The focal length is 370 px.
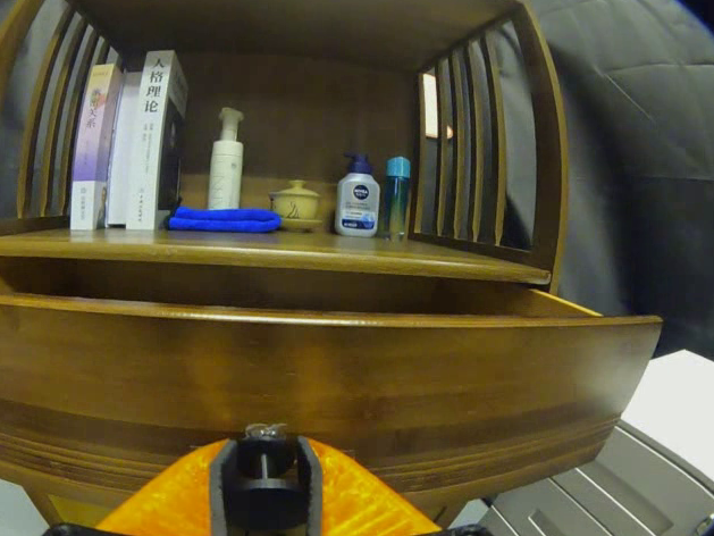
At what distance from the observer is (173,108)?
1.336ft

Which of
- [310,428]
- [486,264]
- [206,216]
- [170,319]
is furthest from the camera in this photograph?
[206,216]

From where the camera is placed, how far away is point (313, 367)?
0.14m

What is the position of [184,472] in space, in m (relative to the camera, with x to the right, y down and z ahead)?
(-0.054, 0.079, 0.096)

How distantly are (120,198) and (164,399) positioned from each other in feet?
1.18

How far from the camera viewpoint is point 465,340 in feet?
0.52

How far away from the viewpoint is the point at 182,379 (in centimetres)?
13.0

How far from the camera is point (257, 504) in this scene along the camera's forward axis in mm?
102

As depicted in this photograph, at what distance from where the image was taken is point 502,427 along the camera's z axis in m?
0.18

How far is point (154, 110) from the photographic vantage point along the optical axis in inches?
13.87

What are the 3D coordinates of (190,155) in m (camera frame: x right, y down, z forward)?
(-0.257, -0.216, 0.531)

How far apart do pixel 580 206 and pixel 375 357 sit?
41.09 inches

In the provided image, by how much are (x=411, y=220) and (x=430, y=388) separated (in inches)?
19.81

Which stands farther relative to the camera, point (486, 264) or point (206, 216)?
point (206, 216)

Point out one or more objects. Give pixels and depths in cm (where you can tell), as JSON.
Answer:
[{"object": "small dark round knob", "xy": [265, 458]}, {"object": "white pump bottle", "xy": [225, 159], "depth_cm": 45.6}, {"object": "brown wooden countertop", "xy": [268, 252], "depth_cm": 26.1}, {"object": "folded blue cloth", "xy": [224, 220], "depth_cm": 41.7}, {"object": "slim light-blue bottle", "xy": [396, 197], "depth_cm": 54.9}, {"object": "wide brown wooden drawer", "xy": [255, 375], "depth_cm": 13.8}]

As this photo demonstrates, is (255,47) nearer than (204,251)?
No

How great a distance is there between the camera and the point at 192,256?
24.2cm

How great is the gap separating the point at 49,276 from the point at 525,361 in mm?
429
